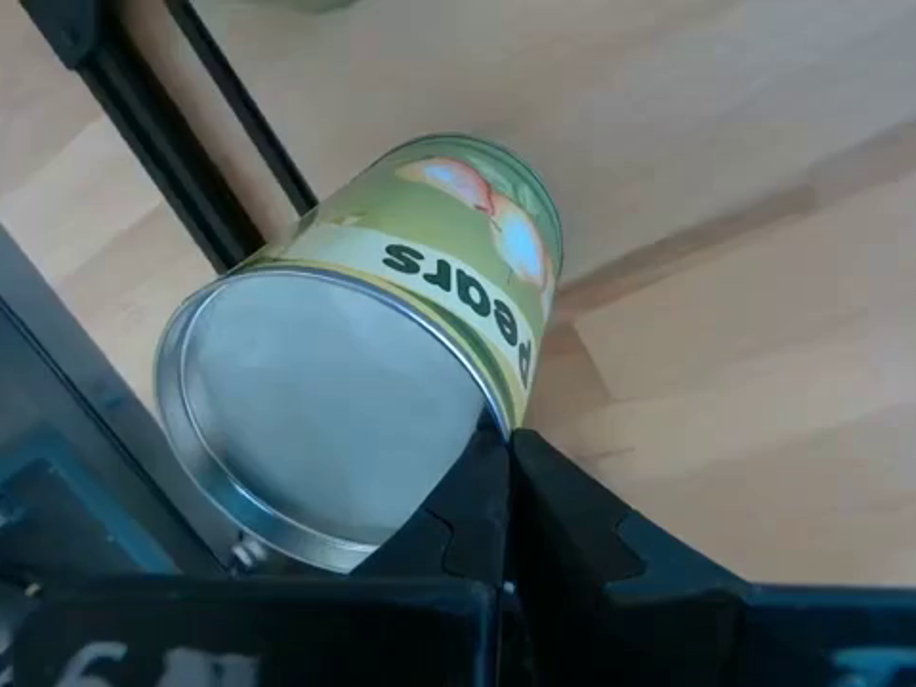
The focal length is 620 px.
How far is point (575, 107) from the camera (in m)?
0.201
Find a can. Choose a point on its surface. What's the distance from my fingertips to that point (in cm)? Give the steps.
Where the fingertips would meet: pixel (503, 458), depth ≈ 11.0 cm
Can: pixel (346, 352), depth ≈ 11.7 cm
Forward = object depth - fingertip depth = 11.7 - 11.0 = 0.7 cm
Right of the fingertips ≈ -2.9 cm
Down from the fingertips ≈ -1.9 cm
Total distance = √(forward² + right² + down²) = √(0.7² + (-2.9)² + (-1.9)²) = 3.5 cm
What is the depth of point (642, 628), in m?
0.050
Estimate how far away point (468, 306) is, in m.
0.108
